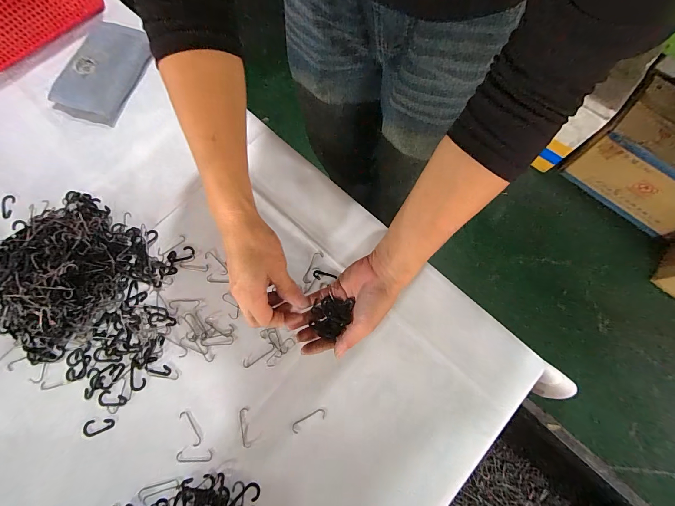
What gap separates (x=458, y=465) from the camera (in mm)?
359

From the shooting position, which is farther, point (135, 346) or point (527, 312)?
point (527, 312)

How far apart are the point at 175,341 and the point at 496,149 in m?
0.423

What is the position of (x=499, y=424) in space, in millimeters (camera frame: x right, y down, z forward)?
(196, 208, 370)

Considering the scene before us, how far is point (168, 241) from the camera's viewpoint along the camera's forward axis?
1.417 ft

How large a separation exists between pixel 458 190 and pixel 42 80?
0.674m

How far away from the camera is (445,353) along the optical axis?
1.269 ft

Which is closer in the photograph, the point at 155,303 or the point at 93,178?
the point at 155,303

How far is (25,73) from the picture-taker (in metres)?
0.510

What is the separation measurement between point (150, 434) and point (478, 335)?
1.381ft

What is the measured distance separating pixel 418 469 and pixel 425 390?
0.280 ft

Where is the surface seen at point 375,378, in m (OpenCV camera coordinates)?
(0.047, 0.156, 0.381)

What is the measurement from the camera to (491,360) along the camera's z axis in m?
0.382

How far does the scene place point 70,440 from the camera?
36.6 centimetres

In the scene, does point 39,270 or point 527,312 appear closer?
point 39,270

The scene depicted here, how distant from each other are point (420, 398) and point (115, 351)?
391 mm

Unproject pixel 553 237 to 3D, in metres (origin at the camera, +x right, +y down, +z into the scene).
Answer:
(0.810, -0.060, 1.147)

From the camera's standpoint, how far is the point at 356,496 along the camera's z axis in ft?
1.112

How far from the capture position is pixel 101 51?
0.474m

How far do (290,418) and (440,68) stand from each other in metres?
0.470

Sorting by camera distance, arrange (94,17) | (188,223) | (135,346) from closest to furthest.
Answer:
(135,346), (188,223), (94,17)

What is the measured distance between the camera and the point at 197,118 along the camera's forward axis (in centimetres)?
26.7

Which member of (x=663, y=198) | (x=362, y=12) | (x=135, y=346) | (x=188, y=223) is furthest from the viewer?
(x=663, y=198)
